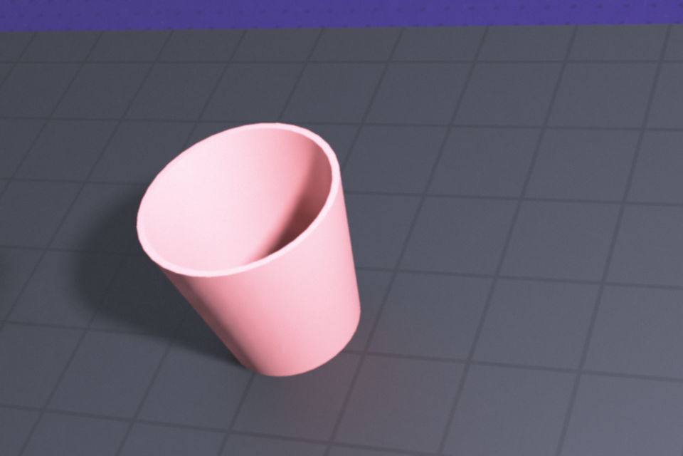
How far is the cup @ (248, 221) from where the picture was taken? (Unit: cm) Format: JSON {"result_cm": 67}
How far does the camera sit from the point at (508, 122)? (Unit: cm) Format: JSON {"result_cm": 73}
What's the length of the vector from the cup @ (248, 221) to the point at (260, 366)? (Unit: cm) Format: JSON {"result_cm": 7}
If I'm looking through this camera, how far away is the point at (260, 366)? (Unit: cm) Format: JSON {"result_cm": 65}
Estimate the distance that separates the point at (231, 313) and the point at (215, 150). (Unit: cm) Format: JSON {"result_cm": 8}
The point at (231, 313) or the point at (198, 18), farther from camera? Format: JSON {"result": "point at (198, 18)"}
